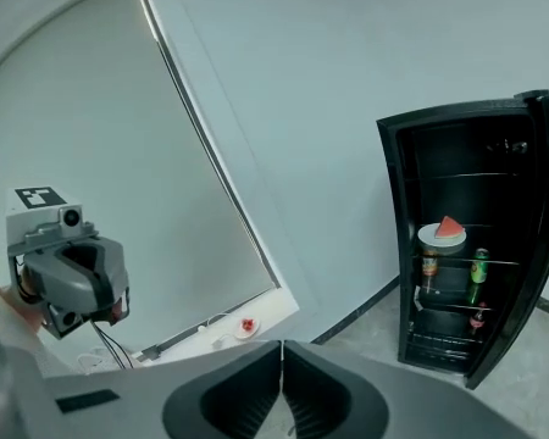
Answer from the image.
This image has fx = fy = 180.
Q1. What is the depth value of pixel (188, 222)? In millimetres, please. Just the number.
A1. 810

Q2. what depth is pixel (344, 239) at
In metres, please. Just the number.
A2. 0.902

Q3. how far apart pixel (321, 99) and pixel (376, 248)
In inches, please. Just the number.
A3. 33.2

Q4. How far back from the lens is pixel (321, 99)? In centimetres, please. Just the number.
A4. 77.1

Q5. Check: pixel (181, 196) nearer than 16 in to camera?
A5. No.

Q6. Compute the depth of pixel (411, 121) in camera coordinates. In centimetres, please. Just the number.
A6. 33.4

